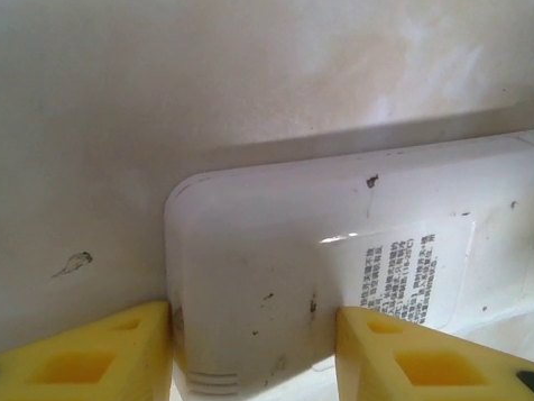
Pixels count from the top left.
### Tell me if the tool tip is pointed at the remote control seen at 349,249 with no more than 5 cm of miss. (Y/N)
Y

